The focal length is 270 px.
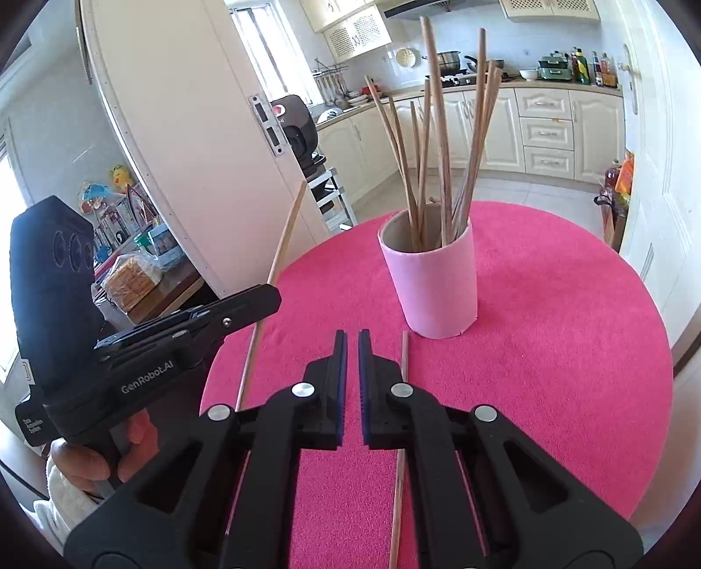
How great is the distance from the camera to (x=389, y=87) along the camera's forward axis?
2.455 m

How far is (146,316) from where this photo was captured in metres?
0.441

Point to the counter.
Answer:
(569, 86)

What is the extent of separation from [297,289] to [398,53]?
9.283 ft

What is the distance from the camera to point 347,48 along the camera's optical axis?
211.8cm

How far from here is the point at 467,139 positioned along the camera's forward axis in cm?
186.3

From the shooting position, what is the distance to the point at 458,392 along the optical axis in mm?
205

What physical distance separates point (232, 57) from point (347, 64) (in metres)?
2.752

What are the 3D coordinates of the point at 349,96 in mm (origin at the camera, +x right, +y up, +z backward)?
(-29, 1884, -2506)

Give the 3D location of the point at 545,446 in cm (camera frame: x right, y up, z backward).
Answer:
(14.8, -13.6, -13.3)

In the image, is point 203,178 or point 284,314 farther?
point 203,178

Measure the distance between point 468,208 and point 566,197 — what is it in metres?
1.895

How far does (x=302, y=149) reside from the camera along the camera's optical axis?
948 mm

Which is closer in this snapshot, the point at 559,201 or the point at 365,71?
the point at 559,201

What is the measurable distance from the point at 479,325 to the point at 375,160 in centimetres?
226.5

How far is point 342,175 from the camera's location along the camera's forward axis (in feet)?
6.781

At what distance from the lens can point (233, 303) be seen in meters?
0.136

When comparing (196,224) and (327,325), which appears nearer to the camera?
(327,325)
